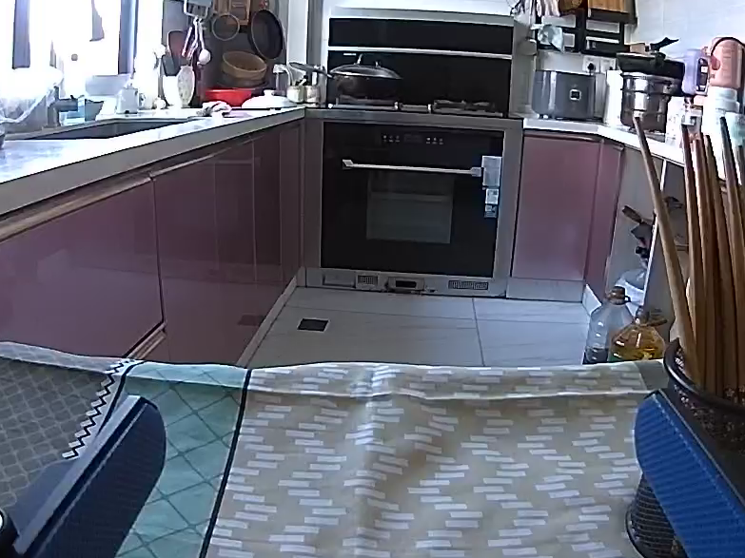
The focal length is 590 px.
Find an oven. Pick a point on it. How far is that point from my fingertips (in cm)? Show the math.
Where the fingertips would meet: at (398, 383), depth ≈ 13.1 cm
Oven: at (416, 197), depth ≈ 243.2 cm
Forward = object depth - fingertip depth = 243.2 - 13.1 = 230.1 cm
Right of the fingertips ≈ 6.9 cm
Down from the fingertips ≈ -17.6 cm
Straight-line distance = sqrt(forward^2 + right^2 + down^2) = sqrt(230.1^2 + 6.9^2 + (-17.6)^2) = 230.9 cm
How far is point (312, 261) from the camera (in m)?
2.52
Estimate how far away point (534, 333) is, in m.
2.20
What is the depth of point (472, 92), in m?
2.67
